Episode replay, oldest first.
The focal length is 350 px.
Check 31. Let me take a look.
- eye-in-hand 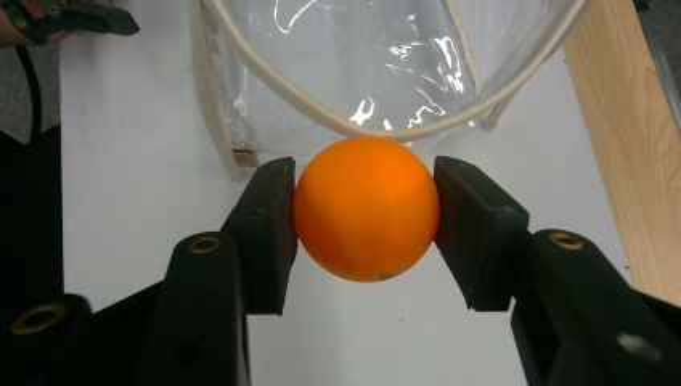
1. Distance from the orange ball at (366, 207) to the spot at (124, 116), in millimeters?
338
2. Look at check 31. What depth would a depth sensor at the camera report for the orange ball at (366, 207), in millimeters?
89
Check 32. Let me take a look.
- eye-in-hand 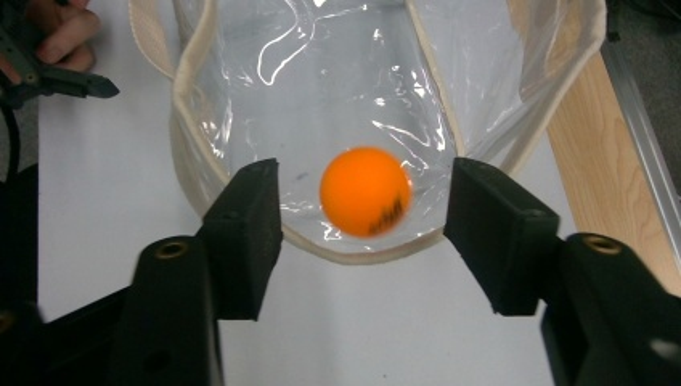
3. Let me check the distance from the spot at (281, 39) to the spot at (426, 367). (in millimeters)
345
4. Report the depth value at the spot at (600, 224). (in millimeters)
343
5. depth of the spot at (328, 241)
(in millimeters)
322
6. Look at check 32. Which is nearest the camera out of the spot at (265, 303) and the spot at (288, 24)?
spot at (265, 303)
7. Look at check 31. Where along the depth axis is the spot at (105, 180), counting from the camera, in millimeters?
326
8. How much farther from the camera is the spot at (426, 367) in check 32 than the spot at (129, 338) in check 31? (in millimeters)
238
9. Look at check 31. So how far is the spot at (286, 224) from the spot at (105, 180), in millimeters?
315
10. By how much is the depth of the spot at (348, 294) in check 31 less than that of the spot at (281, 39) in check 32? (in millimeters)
57
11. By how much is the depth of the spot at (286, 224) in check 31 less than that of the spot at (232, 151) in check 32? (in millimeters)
249
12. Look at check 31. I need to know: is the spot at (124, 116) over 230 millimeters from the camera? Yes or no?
Yes.
